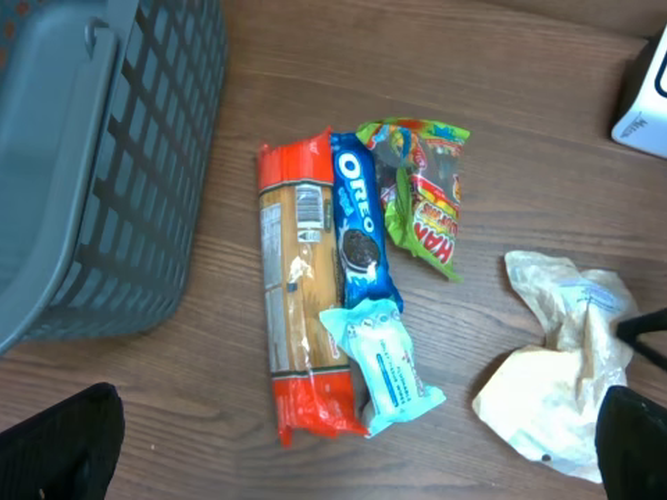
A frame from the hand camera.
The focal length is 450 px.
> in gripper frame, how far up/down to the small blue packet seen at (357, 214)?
4 in down
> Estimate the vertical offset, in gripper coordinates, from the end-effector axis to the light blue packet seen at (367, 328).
7 in down
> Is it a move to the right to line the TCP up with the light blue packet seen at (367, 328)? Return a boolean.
true
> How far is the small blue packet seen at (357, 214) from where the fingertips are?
roughly 14 in
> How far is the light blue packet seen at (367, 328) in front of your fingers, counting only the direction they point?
roughly 10 in
